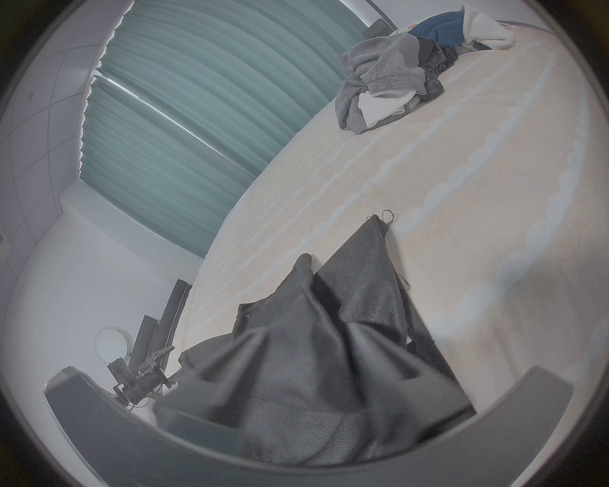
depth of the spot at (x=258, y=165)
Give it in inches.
Around 57.9 in.
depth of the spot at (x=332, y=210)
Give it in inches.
Around 8.0 in.
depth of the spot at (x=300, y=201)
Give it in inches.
Around 11.6 in.
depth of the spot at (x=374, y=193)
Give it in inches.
Around 6.4 in.
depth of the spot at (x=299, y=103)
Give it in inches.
Around 43.5 in.
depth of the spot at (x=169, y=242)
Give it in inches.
Around 80.5 in.
